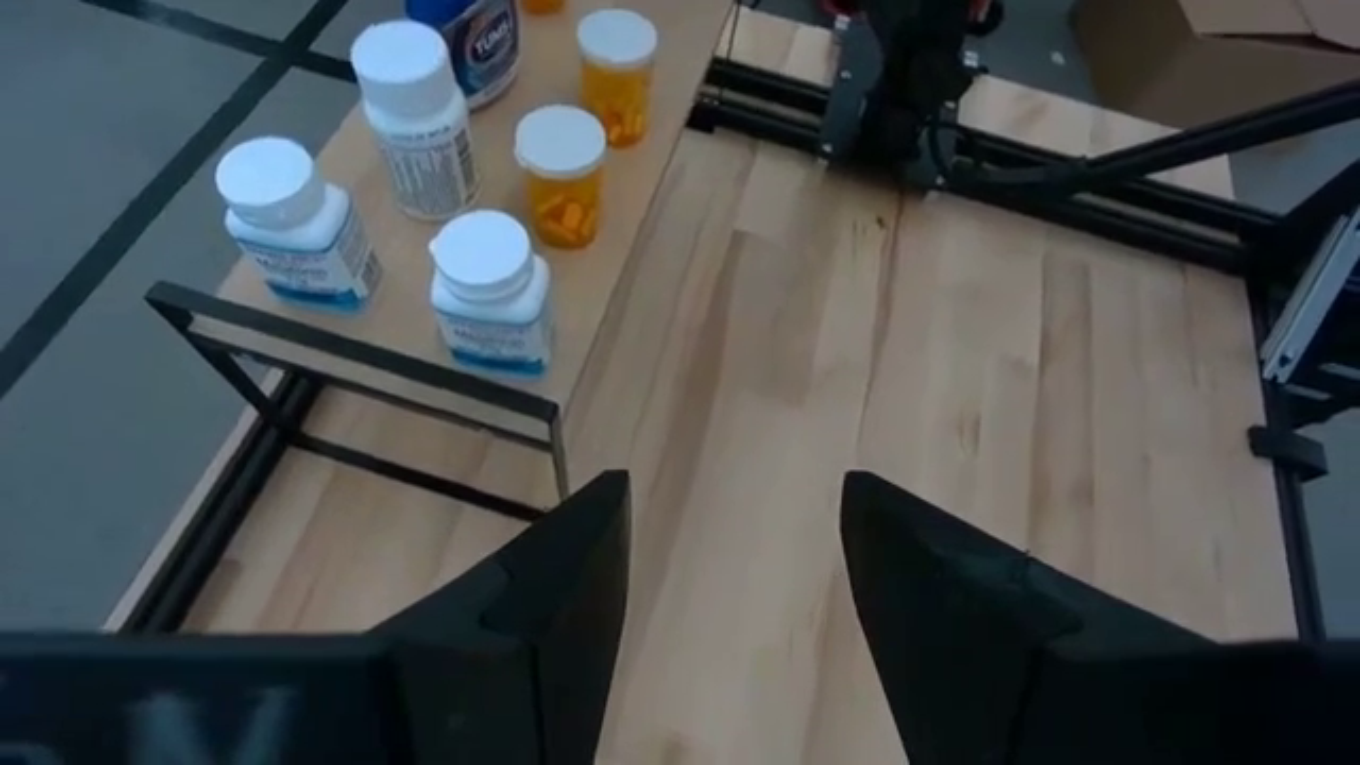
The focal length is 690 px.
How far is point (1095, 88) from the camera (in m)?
2.09
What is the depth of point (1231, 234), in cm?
65.4
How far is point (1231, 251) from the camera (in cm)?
63.9
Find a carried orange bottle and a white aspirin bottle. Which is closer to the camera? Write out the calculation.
Carried orange bottle: at (630, 45), depth ≈ 37.9 cm
White aspirin bottle: at (398, 54), depth ≈ 31.7 cm
Comparison: 31.7 < 37.9
Closer to the camera: white aspirin bottle
